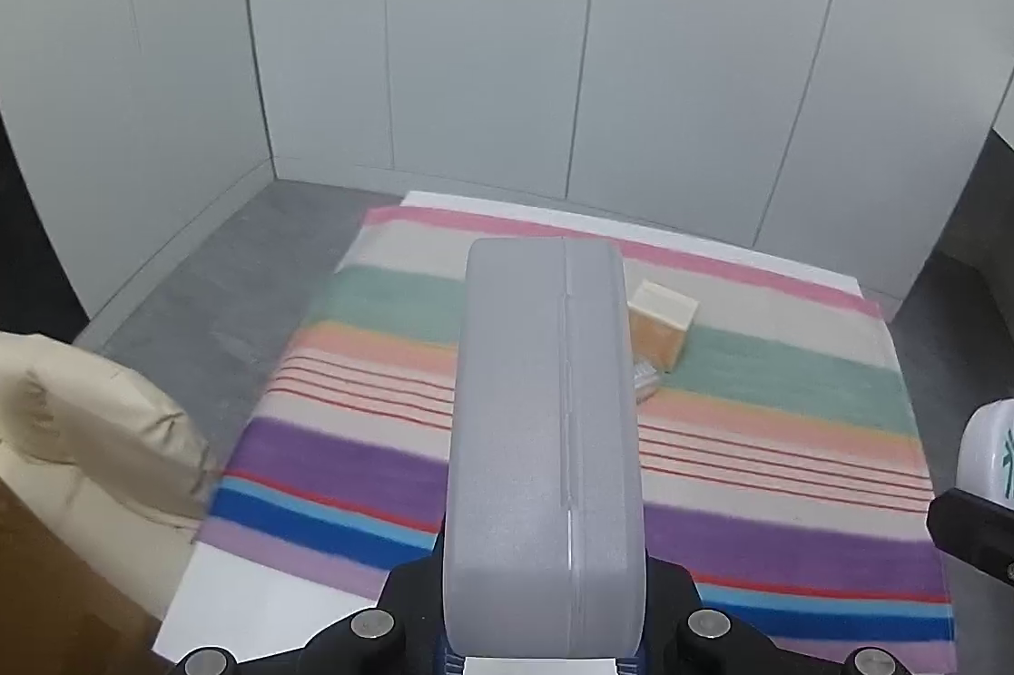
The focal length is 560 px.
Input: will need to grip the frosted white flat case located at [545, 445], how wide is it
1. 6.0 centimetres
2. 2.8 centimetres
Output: 2
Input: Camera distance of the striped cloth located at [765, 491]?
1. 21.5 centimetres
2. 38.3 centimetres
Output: 2
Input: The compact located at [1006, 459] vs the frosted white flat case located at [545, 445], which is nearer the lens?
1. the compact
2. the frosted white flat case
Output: 2
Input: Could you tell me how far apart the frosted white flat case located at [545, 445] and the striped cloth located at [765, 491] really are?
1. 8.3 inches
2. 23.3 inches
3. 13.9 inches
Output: 3
